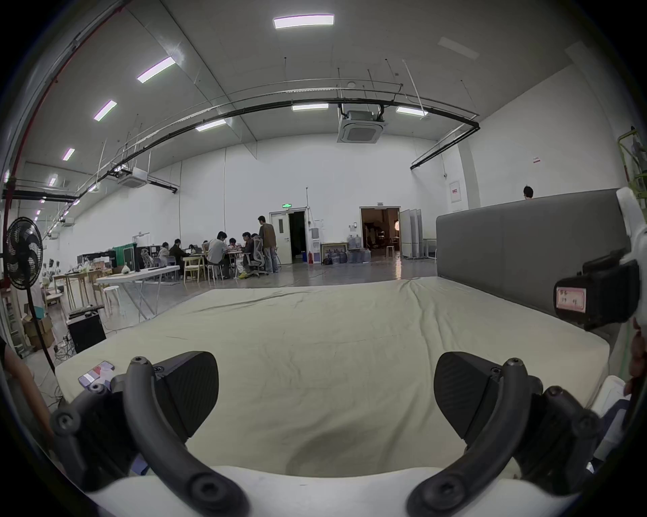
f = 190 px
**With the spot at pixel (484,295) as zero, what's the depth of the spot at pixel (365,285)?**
0.54 meters

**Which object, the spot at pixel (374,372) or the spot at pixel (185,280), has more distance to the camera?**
the spot at pixel (185,280)

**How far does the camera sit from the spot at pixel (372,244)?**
8.08 meters

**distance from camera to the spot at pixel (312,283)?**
3.97 meters

